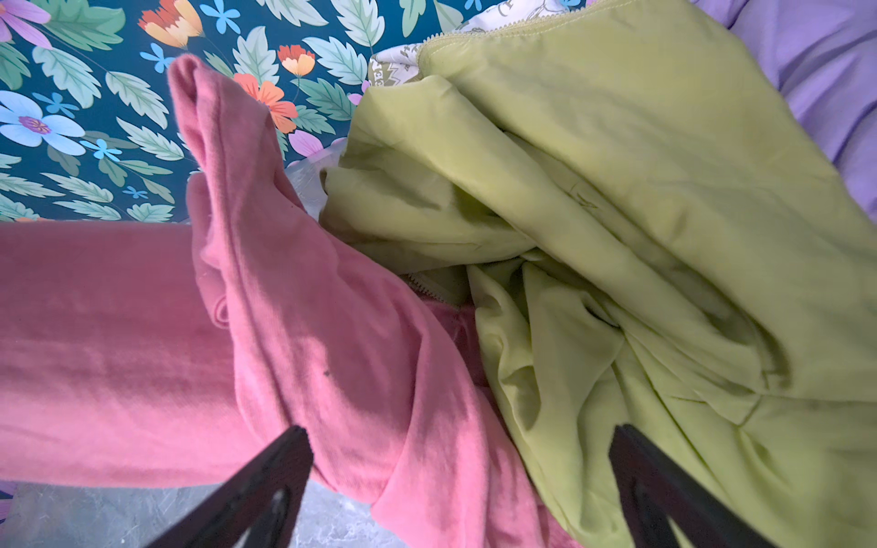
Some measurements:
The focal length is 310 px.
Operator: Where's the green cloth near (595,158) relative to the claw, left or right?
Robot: right
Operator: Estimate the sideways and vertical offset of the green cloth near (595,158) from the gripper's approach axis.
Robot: right by 7.7 centimeters, up by 6.1 centimeters
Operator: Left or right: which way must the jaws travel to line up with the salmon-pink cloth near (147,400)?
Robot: left
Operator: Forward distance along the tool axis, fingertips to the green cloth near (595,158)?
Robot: 11.1 centimeters
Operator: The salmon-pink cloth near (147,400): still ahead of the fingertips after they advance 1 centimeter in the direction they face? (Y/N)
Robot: Y
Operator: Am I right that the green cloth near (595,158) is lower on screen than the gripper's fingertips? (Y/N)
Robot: N
